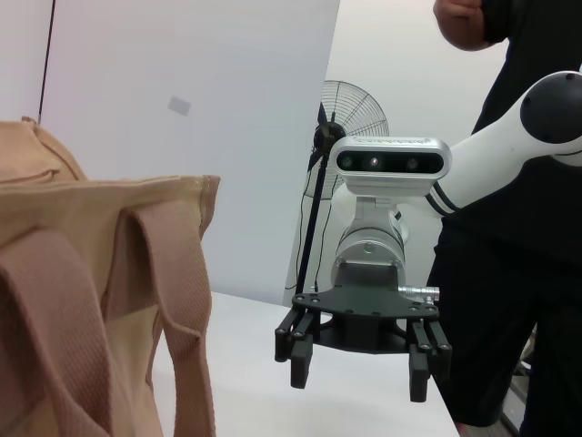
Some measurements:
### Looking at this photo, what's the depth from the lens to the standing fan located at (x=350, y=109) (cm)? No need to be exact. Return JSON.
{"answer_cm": 273}

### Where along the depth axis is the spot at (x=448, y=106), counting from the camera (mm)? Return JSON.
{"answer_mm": 2688}

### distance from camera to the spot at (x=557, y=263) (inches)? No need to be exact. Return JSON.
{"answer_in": 36}

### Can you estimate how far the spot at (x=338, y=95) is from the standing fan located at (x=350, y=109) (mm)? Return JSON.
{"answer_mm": 92}

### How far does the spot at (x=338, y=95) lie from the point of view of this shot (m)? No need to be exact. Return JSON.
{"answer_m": 2.72}

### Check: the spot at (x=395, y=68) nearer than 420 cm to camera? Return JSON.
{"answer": true}

